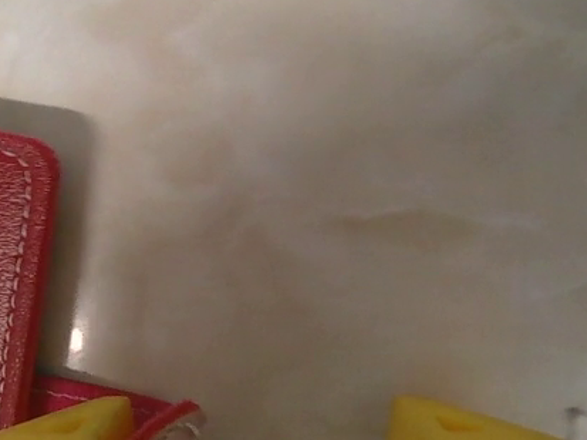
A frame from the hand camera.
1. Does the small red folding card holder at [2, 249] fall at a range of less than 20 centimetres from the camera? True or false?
True.
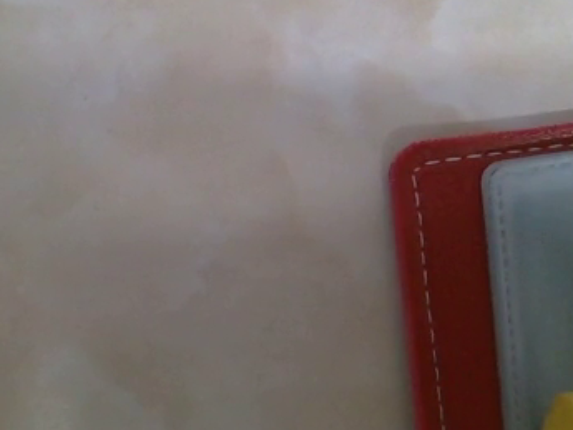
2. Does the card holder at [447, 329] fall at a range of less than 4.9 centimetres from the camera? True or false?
False.
